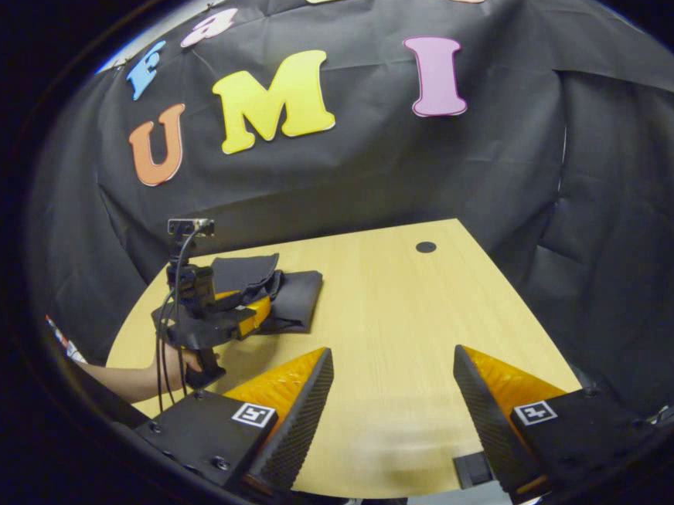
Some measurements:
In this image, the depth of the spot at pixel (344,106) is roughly 55.0 cm.
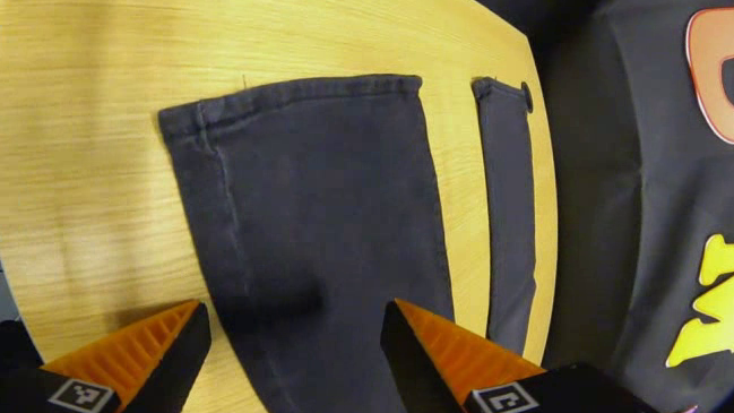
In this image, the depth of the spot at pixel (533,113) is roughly 58.7 cm.
